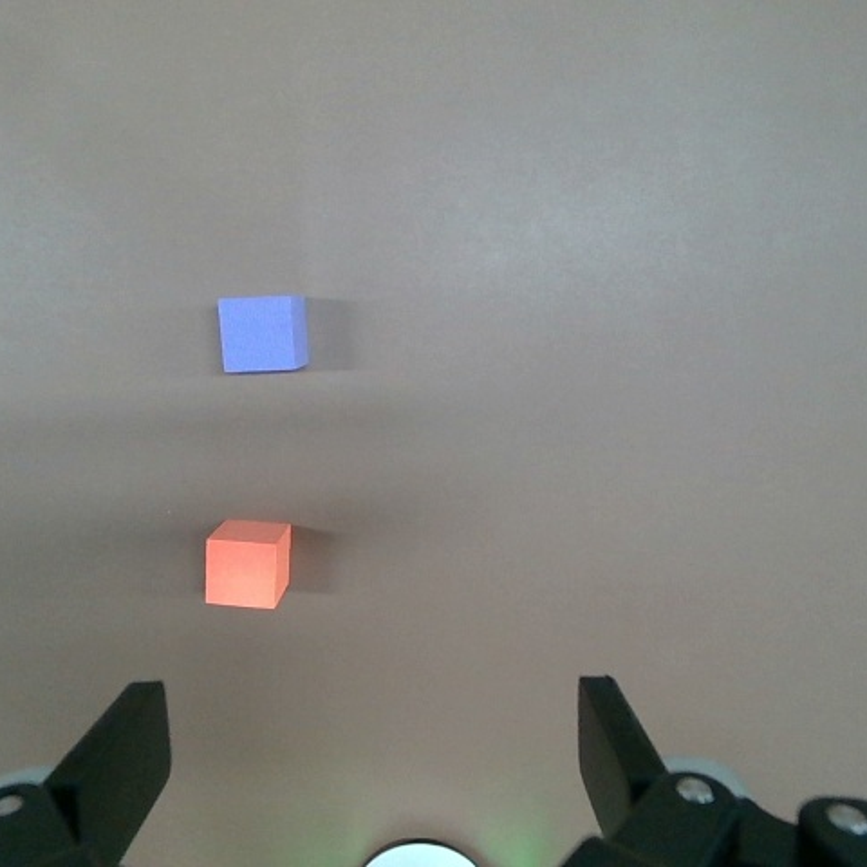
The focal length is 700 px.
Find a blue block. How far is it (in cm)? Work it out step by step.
Pixel: (261, 329)
Endpoints: (221, 335), (306, 332)
Span in pixels = sqrt((306 - 221)^2 + (335 - 332)^2) = 85 px
Physical span ≈ 6.9 cm
Distance from the camera = focal length * physical span / span in pixels = 700 * 6.9 / 85 = 56.8 cm
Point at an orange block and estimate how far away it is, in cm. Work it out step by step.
Pixel: (248, 551)
Endpoints: (245, 605), (249, 520)
Span in pixels = sqrt((249 - 245)^2 + (605 - 520)^2) = 85 px
Physical span ≈ 7.8 cm
Distance from the camera = focal length * physical span / span in pixels = 700 * 7.8 / 85 = 64.2 cm
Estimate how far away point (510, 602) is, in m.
0.67
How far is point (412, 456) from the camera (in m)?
0.64
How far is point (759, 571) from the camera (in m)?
0.65
